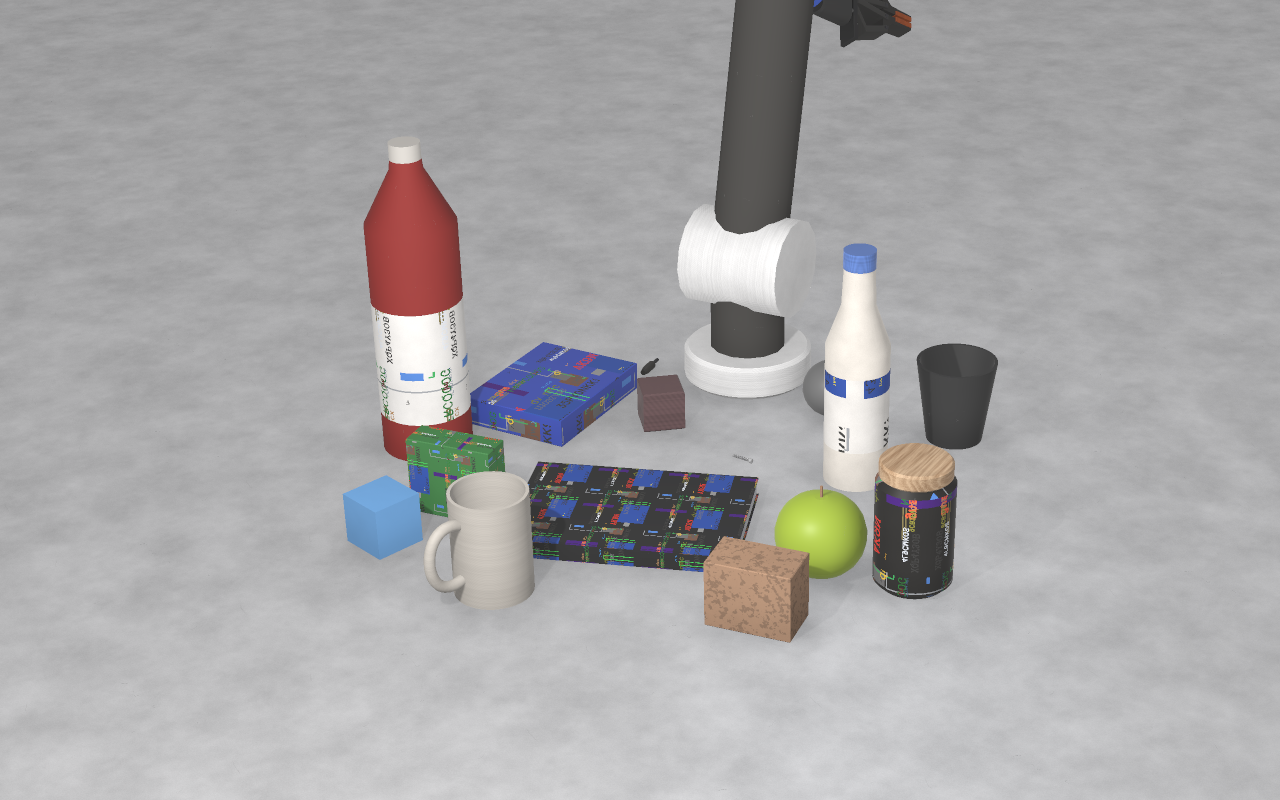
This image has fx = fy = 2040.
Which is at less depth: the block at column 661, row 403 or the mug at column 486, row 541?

The mug.

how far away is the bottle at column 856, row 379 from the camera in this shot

6.0 feet.

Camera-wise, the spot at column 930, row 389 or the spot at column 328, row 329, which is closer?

The spot at column 930, row 389.

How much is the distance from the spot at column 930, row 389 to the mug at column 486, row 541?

1.6 feet.

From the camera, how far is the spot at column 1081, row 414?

6.6 feet.

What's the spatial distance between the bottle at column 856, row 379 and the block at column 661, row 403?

0.8 feet.

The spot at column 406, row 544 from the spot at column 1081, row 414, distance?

2.3 feet.

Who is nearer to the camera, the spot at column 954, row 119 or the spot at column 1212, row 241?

The spot at column 1212, row 241.

